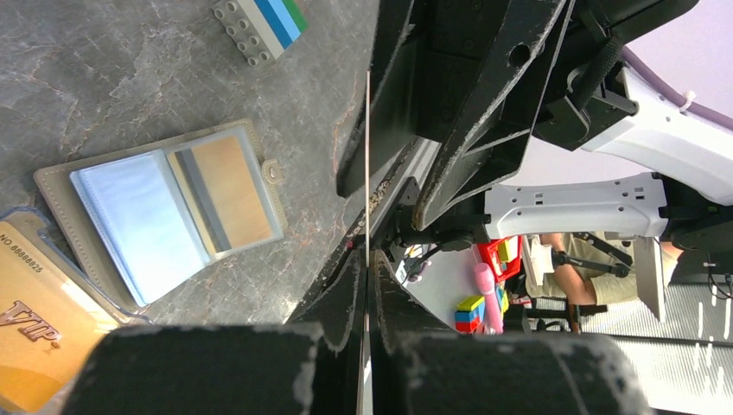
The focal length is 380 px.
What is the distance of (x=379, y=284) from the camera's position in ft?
0.341

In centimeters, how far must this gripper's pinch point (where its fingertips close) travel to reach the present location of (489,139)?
7.9

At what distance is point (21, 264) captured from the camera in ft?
0.626

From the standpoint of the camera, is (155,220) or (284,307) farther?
(284,307)

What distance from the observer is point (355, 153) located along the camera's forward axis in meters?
0.174

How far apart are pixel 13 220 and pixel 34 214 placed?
1.1 centimetres

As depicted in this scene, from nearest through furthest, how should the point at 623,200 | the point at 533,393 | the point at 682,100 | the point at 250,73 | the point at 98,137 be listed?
1. the point at 533,393
2. the point at 98,137
3. the point at 682,100
4. the point at 250,73
5. the point at 623,200

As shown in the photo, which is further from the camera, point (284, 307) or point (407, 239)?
point (407, 239)

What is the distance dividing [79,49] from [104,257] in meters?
0.139

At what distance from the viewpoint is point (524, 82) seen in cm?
17.4

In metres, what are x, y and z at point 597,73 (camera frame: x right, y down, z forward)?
(0.149, -0.090, 0.246)

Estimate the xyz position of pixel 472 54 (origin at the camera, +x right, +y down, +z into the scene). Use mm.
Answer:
(50, -78, 186)

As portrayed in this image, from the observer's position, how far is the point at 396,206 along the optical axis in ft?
1.895

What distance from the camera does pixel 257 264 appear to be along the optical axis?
0.355 m

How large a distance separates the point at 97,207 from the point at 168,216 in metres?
0.048

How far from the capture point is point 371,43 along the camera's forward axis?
58.6 centimetres

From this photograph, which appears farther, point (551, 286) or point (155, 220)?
point (551, 286)

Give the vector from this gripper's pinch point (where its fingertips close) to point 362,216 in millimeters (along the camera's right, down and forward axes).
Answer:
(-12, -8, 369)

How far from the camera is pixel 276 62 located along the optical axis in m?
0.402

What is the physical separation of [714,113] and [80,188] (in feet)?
1.562

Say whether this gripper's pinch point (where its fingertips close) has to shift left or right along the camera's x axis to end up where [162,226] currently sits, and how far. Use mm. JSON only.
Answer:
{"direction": "left", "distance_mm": 148}

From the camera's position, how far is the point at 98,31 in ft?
0.841

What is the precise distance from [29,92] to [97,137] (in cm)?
4.0

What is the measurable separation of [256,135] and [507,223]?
31.9 centimetres

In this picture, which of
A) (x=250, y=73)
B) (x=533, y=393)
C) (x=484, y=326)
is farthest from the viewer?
(x=484, y=326)

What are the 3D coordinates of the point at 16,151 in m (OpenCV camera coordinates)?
(-0.206, -0.033, 0.215)

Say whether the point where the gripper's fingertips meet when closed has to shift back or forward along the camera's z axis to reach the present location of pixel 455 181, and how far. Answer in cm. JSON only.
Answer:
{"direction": "forward", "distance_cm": 1.9}
